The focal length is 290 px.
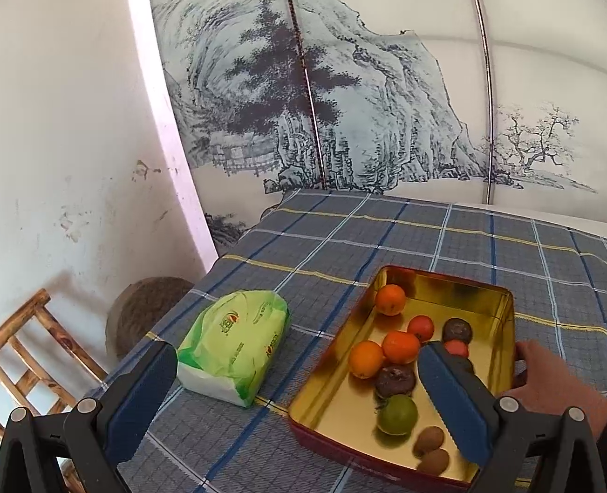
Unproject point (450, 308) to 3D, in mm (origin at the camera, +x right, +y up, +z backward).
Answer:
(193, -80, -337)

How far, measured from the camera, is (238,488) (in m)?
0.182

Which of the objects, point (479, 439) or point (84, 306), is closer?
point (479, 439)

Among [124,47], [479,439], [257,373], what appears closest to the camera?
[479,439]

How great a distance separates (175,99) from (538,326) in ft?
3.656

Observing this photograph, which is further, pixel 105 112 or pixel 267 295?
pixel 105 112

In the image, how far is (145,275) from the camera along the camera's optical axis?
36.53 inches

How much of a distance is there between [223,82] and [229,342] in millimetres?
787

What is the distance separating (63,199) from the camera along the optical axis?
616 millimetres

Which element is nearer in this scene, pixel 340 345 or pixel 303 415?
pixel 303 415

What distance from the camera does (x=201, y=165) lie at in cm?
95.0

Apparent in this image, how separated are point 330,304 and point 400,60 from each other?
0.631 m

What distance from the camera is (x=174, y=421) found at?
9.83 inches

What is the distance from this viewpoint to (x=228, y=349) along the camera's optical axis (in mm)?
272

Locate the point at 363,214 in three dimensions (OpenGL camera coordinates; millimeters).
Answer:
(132, 72, -623)

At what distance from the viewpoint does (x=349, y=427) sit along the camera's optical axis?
0.230 m

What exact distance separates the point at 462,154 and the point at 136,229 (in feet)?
3.456

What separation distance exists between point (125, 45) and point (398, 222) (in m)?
1.058

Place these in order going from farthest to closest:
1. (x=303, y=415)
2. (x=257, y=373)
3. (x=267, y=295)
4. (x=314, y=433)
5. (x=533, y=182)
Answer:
(x=533, y=182)
(x=267, y=295)
(x=257, y=373)
(x=303, y=415)
(x=314, y=433)

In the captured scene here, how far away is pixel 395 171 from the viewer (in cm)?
76.2

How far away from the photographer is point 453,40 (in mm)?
517

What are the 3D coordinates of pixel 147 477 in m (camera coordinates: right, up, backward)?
(-0.156, -0.229, -0.184)

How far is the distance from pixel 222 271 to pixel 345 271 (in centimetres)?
22.0
